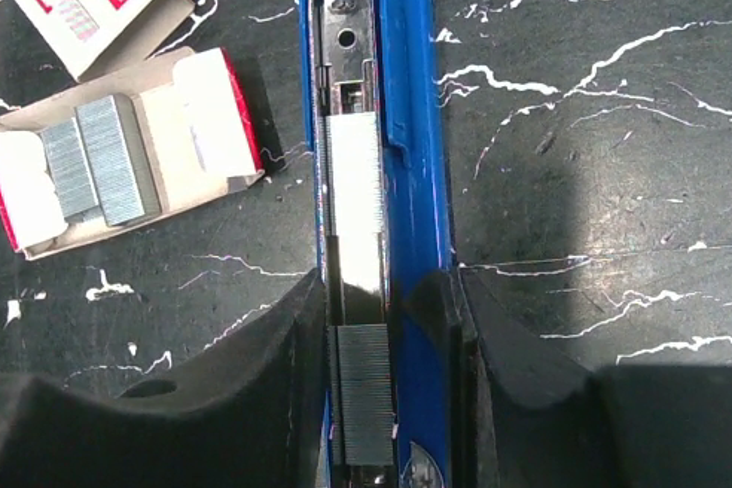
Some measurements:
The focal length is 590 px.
<question>I'm about to grab the silvery staple strip at column 109, row 124. How wide is it? Reply in plain English.</question>
<answer>1.5 cm</answer>
<question>Depth to the silvery staple strip at column 109, row 124, please. Reply in plain English.</question>
<answer>16.4 cm, roughly.</answer>
<question>Estimate the actual length of the silvery staple strip at column 109, row 124. Reply in plain English.</question>
<answer>3.6 cm.</answer>
<question>Depth of the blue stapler at column 372, row 121 from the viewer? Reply in plain English.</question>
<answer>It's about 12.6 cm away.</answer>
<question>What distance separates the blue stapler at column 372, row 121 from the silvery staple strip at column 109, row 124? Reply in plain English.</question>
<answer>My estimate is 8.6 cm.</answer>
